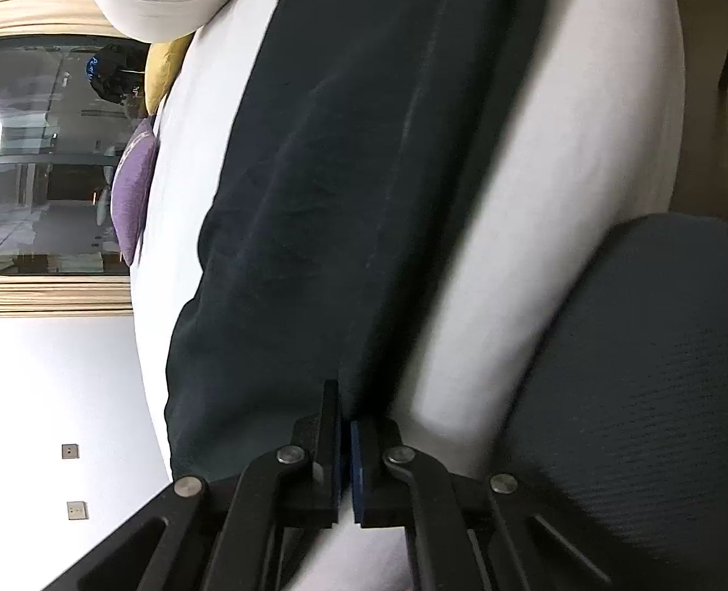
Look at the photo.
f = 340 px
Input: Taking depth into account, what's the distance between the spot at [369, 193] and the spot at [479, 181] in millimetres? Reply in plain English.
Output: 46 millimeters
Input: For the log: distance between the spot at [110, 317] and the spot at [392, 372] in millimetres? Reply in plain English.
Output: Best guess: 2791 millimeters.
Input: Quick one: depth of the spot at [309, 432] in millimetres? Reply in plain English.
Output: Its depth is about 95 millimeters.
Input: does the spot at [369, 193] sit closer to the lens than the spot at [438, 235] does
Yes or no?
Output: no
